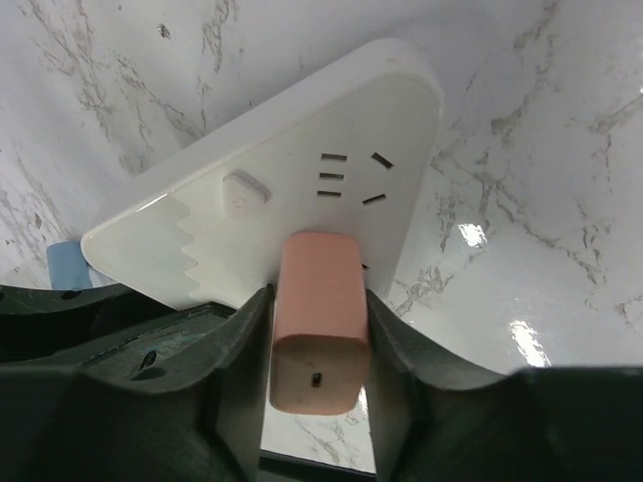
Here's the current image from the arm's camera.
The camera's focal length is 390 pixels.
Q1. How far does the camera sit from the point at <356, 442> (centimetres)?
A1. Around 28.5 cm

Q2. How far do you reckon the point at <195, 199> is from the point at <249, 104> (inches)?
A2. Around 2.5 in

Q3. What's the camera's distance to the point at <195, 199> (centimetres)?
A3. Around 12.5 cm

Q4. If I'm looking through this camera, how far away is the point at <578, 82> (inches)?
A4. Around 4.3 in

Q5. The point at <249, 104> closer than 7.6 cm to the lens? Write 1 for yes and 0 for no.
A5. 0

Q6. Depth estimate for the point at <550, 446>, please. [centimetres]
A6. Around 3.2 cm

